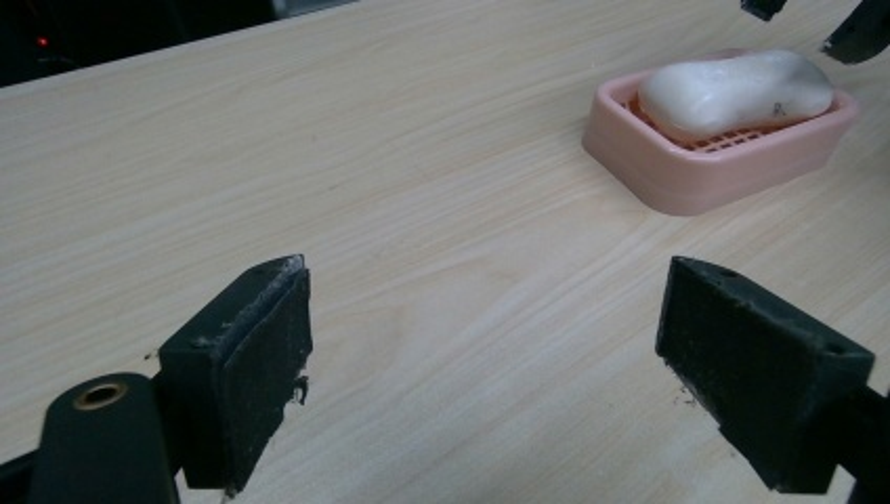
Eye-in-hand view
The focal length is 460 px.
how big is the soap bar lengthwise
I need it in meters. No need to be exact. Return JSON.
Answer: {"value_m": 0.09}
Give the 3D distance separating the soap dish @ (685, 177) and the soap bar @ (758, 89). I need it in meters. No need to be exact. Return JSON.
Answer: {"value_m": 0.06}
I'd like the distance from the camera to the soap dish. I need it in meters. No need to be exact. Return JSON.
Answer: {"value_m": 0.22}
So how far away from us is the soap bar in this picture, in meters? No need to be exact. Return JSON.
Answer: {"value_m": 0.22}
